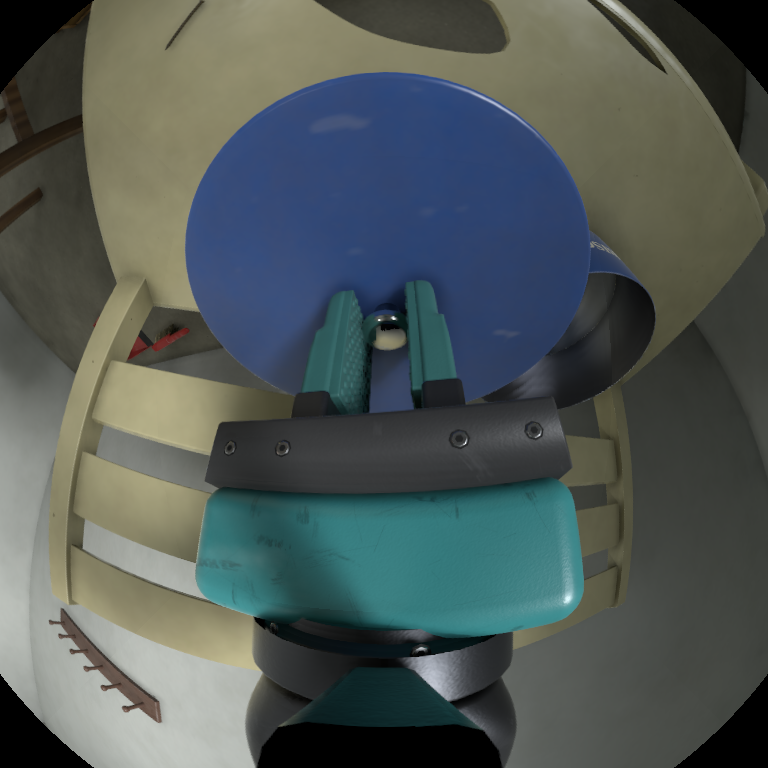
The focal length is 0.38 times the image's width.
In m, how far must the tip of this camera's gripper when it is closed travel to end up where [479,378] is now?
0.077

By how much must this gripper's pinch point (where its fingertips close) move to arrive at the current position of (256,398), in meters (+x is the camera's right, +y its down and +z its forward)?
(-0.118, 0.043, 0.121)

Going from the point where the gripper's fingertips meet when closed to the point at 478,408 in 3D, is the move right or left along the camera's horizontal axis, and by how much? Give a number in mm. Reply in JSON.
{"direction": "right", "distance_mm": 21}

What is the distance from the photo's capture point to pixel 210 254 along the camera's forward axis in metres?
0.101

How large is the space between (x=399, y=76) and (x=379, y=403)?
18.0 centimetres

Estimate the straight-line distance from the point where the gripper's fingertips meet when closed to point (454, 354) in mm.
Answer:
46

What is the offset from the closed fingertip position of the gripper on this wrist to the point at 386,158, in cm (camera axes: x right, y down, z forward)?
(-0.1, -4.4, -5.4)

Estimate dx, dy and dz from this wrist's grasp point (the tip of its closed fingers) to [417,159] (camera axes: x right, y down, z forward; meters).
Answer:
(0.009, -0.043, -0.054)

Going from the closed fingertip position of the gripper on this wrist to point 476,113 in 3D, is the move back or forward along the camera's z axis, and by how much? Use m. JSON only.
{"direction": "back", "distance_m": 0.069}

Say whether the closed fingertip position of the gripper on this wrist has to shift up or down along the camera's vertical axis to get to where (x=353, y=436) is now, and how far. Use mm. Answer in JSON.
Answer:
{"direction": "down", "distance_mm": 42}

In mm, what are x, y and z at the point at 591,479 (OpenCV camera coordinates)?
(290, 133, 318)

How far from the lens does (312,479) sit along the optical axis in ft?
0.208

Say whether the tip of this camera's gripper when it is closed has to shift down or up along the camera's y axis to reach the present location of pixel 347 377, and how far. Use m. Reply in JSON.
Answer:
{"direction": "down", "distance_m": 0.027}

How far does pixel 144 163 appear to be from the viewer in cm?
14.0

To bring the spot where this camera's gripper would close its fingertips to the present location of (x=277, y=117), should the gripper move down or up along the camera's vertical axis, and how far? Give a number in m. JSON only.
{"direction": "up", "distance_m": 0.055}

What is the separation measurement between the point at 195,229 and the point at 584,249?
0.539ft

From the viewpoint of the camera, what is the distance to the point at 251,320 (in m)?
0.134

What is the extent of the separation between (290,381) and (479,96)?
0.175 metres

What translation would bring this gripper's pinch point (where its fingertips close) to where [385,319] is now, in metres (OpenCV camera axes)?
(-0.001, 0.004, -0.014)

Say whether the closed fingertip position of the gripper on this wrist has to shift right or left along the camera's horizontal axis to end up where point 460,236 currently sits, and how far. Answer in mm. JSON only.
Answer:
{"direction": "right", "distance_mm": 27}
